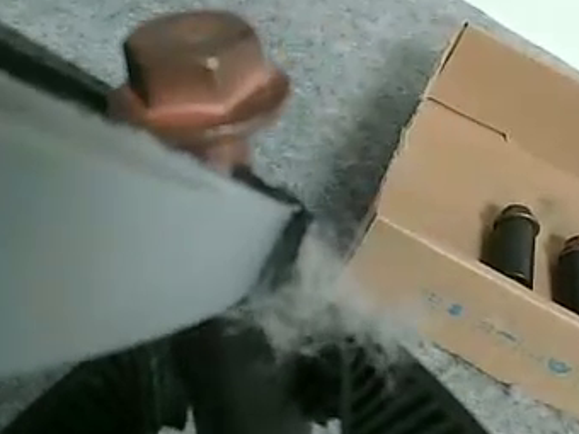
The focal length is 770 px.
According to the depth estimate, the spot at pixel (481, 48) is 38 cm from the camera.
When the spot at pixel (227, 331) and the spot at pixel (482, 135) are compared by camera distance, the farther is the spot at pixel (482, 135).
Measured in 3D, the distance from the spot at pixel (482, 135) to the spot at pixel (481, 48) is 5 cm.
